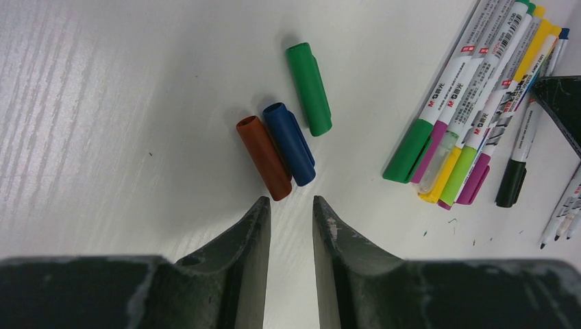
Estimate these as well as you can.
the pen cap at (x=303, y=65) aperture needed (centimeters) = 1.2
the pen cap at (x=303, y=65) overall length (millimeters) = 42
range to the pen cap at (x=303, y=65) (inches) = 5.1
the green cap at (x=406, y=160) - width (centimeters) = 1.6
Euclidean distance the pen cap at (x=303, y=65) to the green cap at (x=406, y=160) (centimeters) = 8.9
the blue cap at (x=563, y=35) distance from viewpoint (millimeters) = 211
